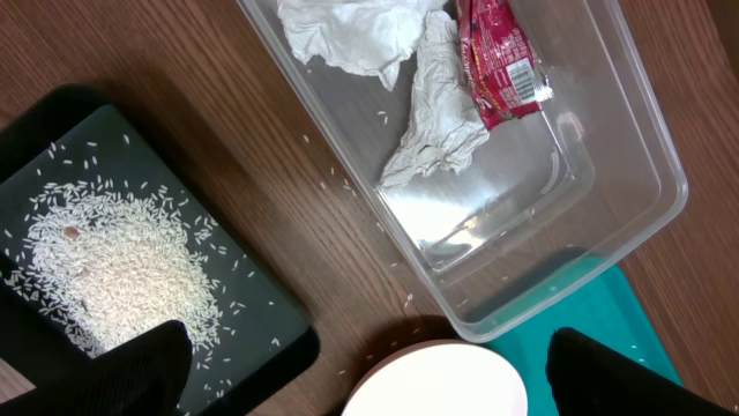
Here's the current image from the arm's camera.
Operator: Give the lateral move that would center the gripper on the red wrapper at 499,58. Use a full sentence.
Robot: The lateral move that lines the hand up with the red wrapper at 499,58 is 9.8 cm to the right.
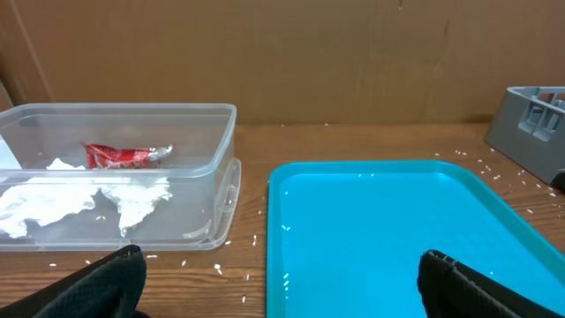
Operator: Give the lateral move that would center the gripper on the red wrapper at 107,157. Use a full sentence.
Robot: The lateral move that lines the hand up with the red wrapper at 107,157 is 25.2 cm to the left.
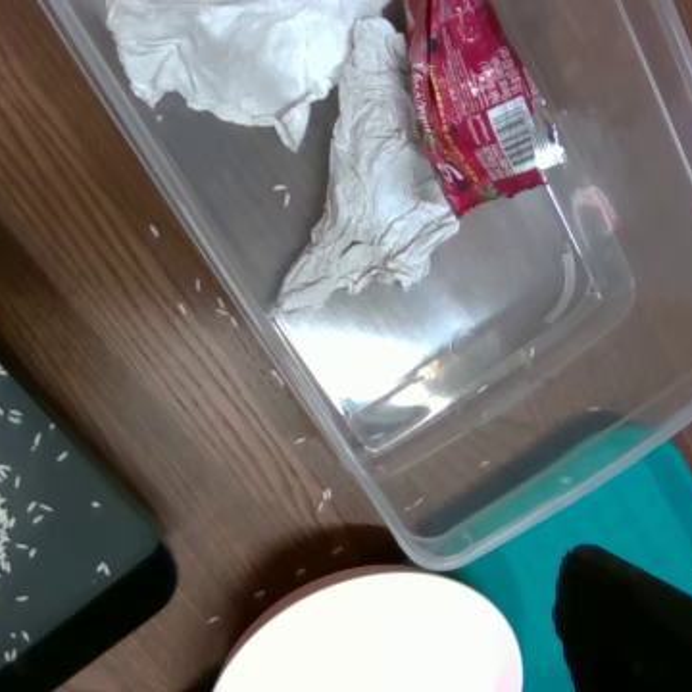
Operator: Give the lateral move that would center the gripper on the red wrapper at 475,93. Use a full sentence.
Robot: The lateral move that lines the hand up with the red wrapper at 475,93 is 9.8 cm to the right.
